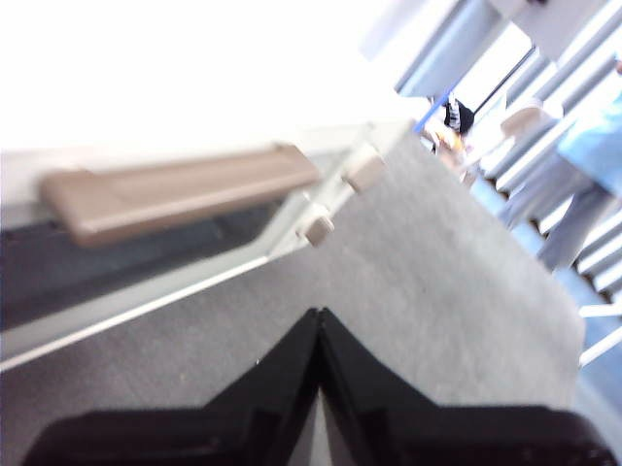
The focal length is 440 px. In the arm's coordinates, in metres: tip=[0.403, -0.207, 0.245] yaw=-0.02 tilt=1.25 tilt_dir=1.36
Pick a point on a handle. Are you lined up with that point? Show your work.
Handle: at (175, 192)
Going straight down, the gripper lands: below the image
Offset right in the image ≈ -0.051 m
Offset up in the image ≈ 0.079 m
Image right, in the arm's axes = (cos(yaw), sin(yaw)) = (cos(-0.02), sin(-0.02)) = (1.000, -0.020)
Image up, in the arm's axes = (-sin(yaw), cos(yaw)) = (0.020, 1.000)
Move = offset right · image right + offset up · image up = -0.051 · (1.000, -0.020) + 0.079 · (0.020, 1.000) = (-0.049, 0.080) m
Goal = tip + move = (0.403, -0.207) + (-0.049, 0.080) = (0.354, -0.127) m
Length of the move = √((-0.049)² + 0.080²) = 0.094 m
Lined up (within 0.02 m)? 0.094 ≥ 0.02, so no
